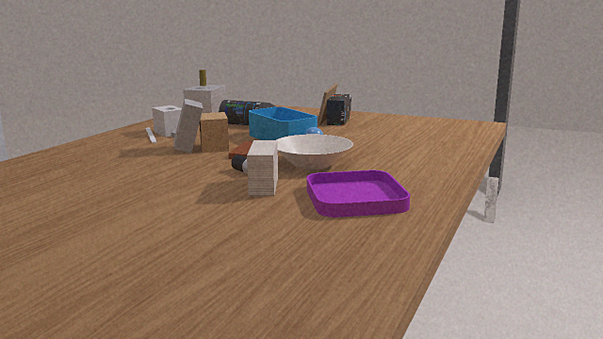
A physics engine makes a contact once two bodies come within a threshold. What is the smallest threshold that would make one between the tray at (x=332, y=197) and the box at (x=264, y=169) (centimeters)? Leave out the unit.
5
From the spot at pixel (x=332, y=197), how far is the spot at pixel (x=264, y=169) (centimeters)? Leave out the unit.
11
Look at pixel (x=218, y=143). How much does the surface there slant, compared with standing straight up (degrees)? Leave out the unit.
0
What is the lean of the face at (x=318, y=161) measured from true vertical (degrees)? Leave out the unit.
46
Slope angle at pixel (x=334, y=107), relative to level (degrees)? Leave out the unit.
90
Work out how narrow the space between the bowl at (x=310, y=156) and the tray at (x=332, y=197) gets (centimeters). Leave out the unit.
5
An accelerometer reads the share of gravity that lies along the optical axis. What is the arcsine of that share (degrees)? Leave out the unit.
17
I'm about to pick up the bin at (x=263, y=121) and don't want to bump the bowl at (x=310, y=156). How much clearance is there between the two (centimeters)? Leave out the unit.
5
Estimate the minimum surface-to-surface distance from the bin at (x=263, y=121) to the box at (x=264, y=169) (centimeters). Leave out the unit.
19
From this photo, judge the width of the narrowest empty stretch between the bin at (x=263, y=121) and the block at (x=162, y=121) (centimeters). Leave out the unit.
14
